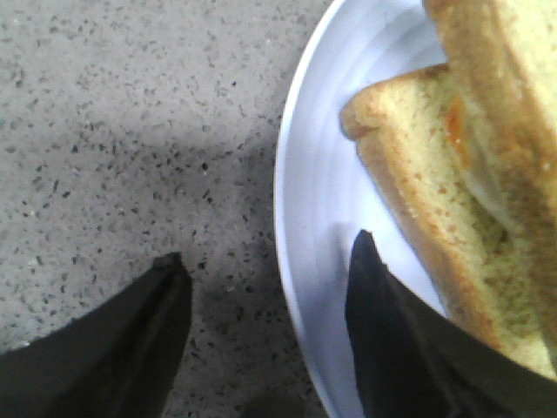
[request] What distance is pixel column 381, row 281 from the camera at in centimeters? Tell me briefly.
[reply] Roughly 10.0 cm from the viewpoint.
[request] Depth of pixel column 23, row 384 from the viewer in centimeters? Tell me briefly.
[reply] Estimated at 6.3 cm.
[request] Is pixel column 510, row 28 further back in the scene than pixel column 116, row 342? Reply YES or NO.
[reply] YES
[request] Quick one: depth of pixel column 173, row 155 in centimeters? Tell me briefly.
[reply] It's about 14.3 cm away.
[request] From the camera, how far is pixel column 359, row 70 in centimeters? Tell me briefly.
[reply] 15.2 cm from the camera.
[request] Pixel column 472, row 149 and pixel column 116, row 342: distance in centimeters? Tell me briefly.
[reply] Roughly 10.7 cm.
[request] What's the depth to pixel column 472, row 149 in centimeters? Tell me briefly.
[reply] 12.7 cm.
